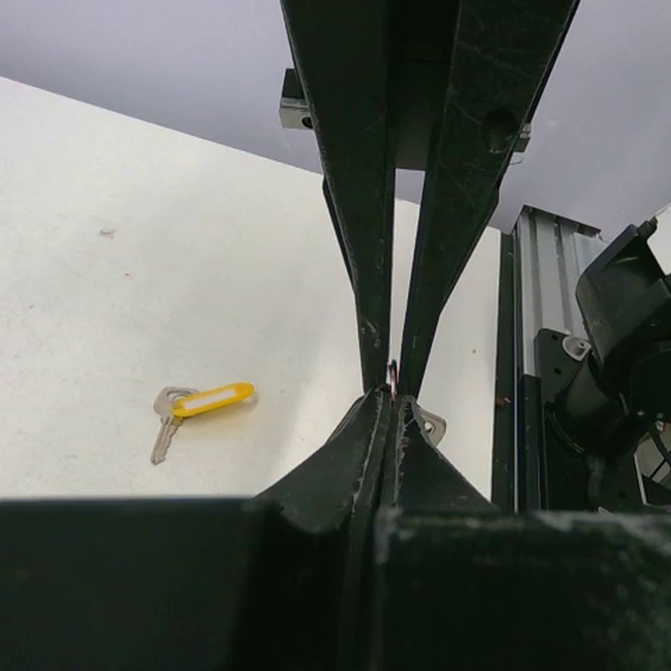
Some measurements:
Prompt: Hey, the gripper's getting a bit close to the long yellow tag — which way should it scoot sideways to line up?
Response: Left.

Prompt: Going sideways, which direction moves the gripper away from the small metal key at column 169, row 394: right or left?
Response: Right.

